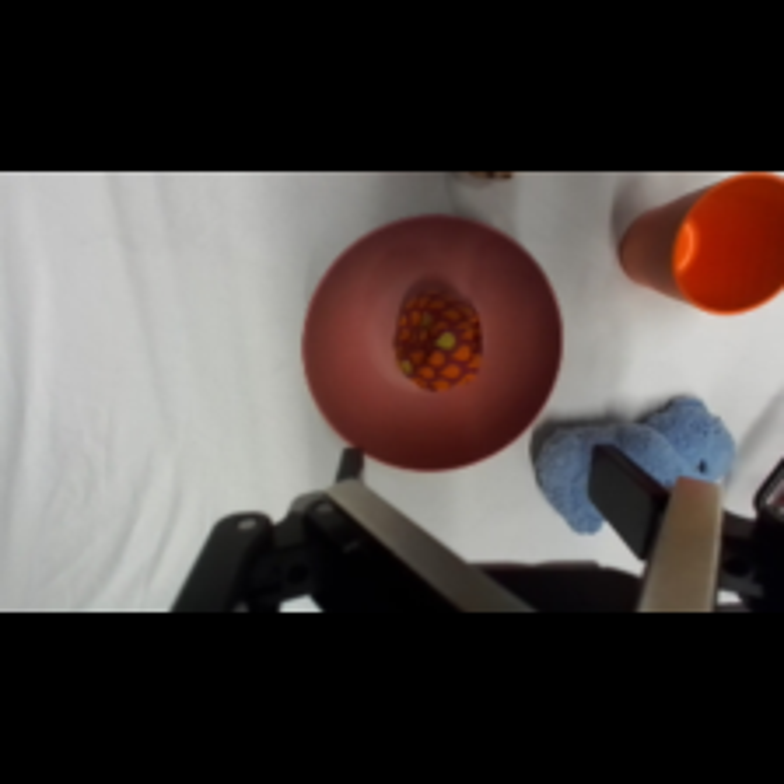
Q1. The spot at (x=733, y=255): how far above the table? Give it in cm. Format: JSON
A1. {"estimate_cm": 3.5}

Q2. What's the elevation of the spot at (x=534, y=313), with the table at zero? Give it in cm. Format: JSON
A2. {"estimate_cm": 4.0}

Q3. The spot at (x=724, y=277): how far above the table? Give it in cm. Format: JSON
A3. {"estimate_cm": 3.8}

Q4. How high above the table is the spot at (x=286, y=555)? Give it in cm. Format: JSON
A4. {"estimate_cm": 24.8}

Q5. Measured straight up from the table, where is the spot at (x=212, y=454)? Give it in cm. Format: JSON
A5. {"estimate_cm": 0.0}

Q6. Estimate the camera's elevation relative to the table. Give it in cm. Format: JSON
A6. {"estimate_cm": 33.3}

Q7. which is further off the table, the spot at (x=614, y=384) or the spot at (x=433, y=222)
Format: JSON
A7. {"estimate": "spot at (x=433, y=222)"}

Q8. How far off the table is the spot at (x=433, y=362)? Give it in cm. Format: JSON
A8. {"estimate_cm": 4.5}

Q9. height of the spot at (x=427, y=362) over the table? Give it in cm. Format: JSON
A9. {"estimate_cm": 4.4}

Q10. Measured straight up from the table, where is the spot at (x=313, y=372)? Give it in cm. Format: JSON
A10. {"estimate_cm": 5.5}

